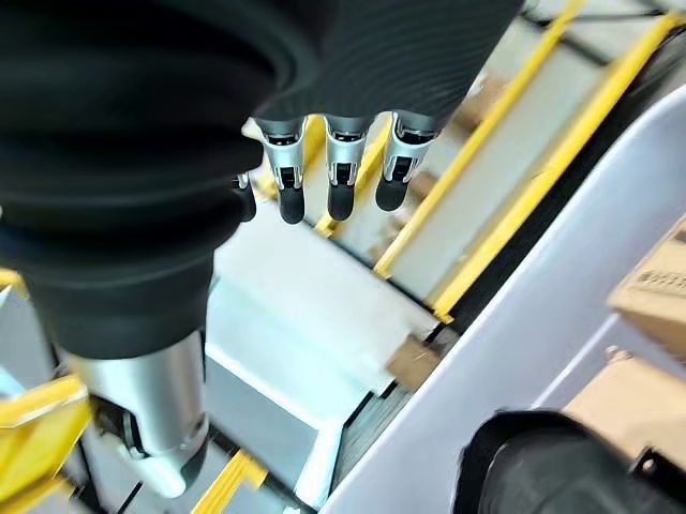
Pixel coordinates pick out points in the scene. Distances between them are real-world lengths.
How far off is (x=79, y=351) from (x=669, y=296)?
273 mm

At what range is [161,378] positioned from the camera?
7.5cm

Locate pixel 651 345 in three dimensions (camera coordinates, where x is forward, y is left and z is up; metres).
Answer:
(0.265, -0.255, -0.056)

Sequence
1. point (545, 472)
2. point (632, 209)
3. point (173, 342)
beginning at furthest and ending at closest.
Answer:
point (632, 209), point (545, 472), point (173, 342)

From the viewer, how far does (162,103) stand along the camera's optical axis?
0.044 meters

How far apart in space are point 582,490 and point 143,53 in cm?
24.4

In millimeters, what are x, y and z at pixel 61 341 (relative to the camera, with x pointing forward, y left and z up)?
(64, 50, -13)

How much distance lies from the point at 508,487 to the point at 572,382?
14.9cm

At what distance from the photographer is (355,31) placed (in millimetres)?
60

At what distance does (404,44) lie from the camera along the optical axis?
65mm

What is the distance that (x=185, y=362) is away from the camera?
76 mm

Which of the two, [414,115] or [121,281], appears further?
[414,115]

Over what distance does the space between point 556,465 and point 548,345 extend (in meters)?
0.150

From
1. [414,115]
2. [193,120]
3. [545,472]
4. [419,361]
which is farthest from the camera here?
[419,361]

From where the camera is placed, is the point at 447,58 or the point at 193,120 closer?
the point at 193,120

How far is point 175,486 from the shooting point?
0.089 m

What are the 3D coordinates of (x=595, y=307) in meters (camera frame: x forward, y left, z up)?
(0.302, -0.240, -0.031)

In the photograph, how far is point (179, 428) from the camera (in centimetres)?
8.4

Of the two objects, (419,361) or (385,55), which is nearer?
(385,55)

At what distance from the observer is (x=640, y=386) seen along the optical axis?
0.644 ft

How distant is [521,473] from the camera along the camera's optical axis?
0.213 meters

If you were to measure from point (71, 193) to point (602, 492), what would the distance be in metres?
0.235

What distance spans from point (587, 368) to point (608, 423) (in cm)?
12.2
